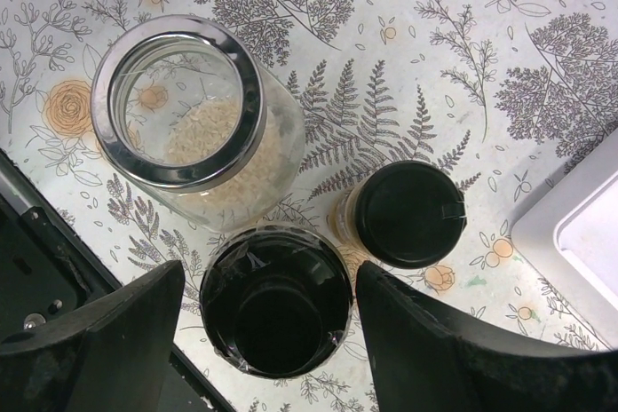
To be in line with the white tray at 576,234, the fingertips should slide 19 cm to the right.
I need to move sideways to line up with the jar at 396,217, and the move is 5 cm to the right.
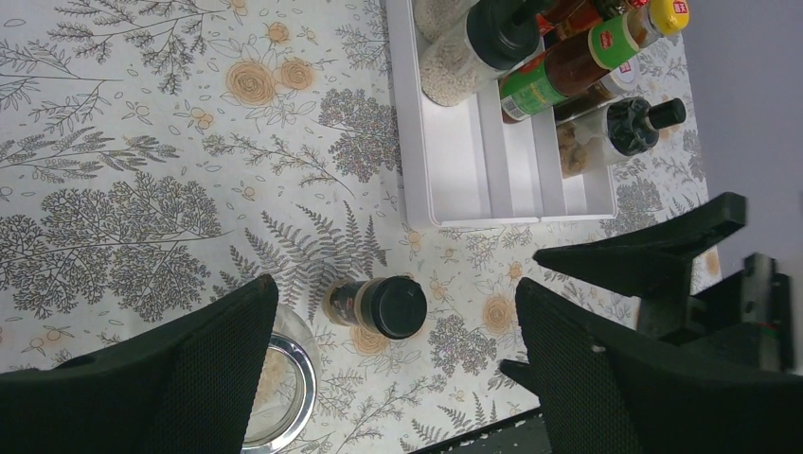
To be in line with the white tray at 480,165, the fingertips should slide 9 cm to the right.
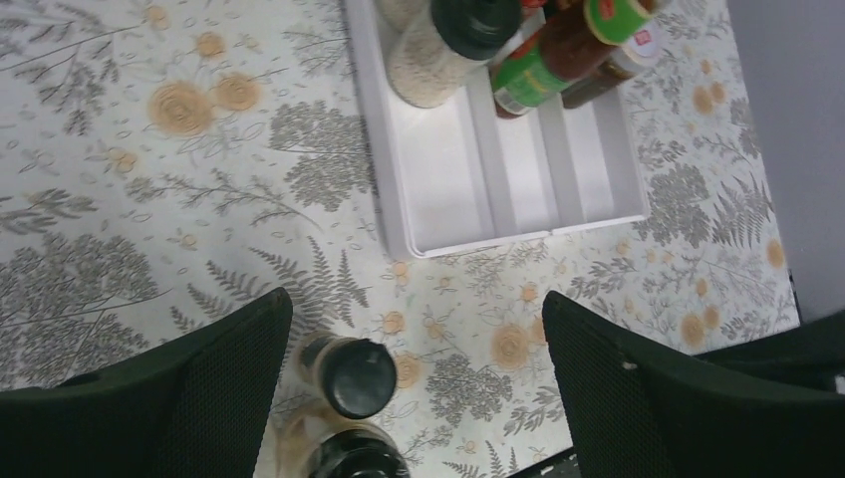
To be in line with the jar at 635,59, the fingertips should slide 18 cm to the right.
